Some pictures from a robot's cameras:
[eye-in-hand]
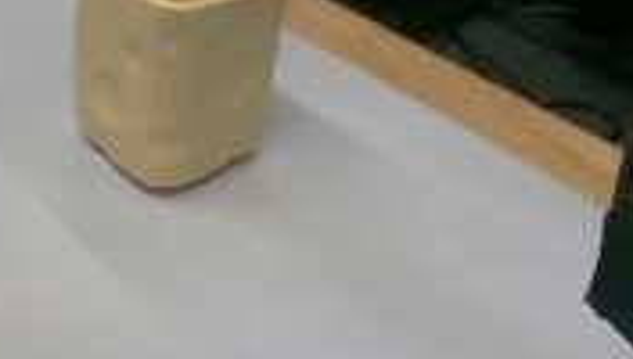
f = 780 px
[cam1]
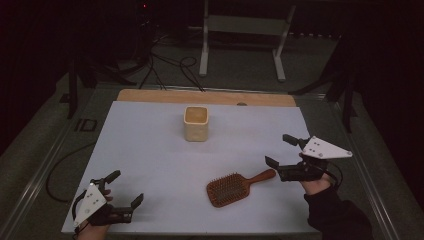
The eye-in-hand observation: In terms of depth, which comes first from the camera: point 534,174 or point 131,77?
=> point 131,77
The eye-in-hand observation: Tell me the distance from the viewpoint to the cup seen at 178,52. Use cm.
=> 33.7
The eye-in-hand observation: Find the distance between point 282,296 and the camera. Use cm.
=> 35.9
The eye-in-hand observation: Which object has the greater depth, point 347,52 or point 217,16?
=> point 347,52
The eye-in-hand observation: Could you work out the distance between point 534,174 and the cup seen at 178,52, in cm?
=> 22.9
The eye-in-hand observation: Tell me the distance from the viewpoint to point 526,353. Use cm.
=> 36.1
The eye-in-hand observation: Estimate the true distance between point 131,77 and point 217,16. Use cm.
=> 5.0
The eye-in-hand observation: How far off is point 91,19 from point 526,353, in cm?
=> 24.6
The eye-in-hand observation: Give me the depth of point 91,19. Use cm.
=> 35.5
